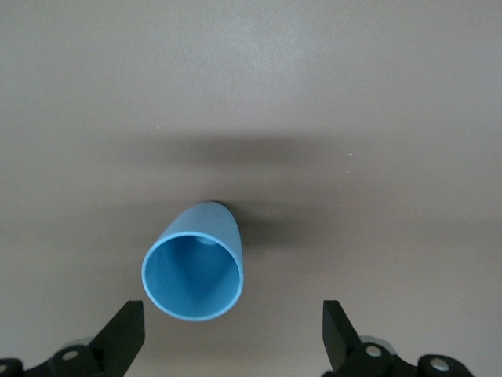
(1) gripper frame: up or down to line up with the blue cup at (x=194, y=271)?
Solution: Down.
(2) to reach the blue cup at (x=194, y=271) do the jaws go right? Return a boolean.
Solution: False
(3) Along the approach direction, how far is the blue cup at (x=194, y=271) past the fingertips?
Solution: 13.7 centimetres.
